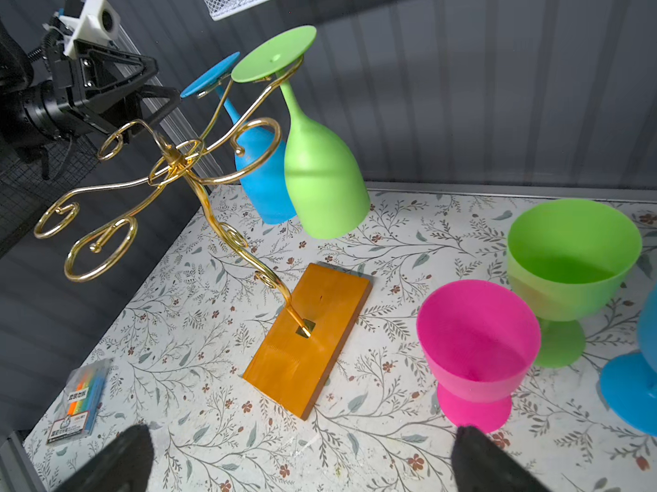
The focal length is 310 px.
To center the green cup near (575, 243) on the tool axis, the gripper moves 254 mm to the right and 25 mm down.
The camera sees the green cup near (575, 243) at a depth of 287 mm.
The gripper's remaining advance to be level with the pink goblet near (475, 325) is 173 mm.
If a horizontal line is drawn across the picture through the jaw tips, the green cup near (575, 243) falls above it.
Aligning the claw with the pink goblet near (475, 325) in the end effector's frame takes 164 mm to the right and 90 mm down.
